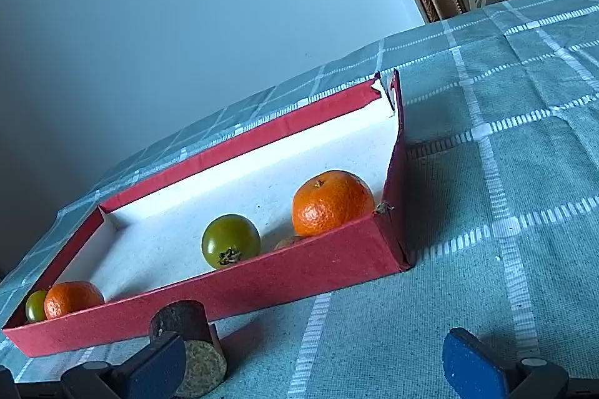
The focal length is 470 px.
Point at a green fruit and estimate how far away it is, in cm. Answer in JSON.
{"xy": [231, 240], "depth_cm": 26.6}
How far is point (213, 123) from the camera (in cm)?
68.8
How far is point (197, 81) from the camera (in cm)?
89.7
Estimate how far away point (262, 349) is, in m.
0.21
